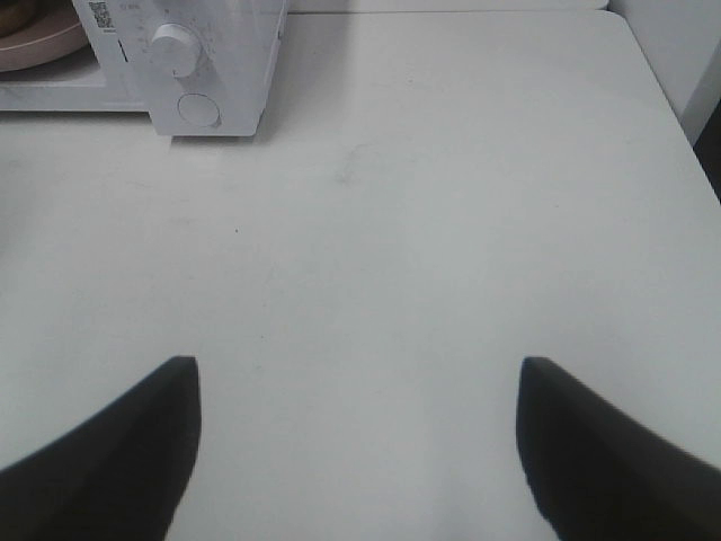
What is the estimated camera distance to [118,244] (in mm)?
459

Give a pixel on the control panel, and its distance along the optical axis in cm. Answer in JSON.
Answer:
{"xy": [215, 58], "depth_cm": 45.6}

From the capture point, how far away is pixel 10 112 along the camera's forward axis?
575mm

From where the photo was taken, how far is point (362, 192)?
0.488m

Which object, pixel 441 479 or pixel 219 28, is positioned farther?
pixel 219 28

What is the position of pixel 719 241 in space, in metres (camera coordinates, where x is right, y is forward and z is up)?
(0.277, 0.440, 0.005)

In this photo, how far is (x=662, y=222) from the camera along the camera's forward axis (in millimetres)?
454

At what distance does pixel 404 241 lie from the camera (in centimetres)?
45.0

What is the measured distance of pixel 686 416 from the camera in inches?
13.85

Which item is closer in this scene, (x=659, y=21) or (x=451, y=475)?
(x=451, y=475)

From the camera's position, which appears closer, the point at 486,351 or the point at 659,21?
the point at 486,351

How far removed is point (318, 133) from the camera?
54.0 centimetres

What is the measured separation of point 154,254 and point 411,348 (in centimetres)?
21.9

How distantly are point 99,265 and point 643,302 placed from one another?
410 millimetres

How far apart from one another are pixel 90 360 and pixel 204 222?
138 millimetres

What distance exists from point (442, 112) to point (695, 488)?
0.512 meters

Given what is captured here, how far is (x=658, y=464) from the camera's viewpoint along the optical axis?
3.11 inches

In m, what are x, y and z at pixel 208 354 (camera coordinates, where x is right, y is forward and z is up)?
(-0.105, 0.391, -0.073)
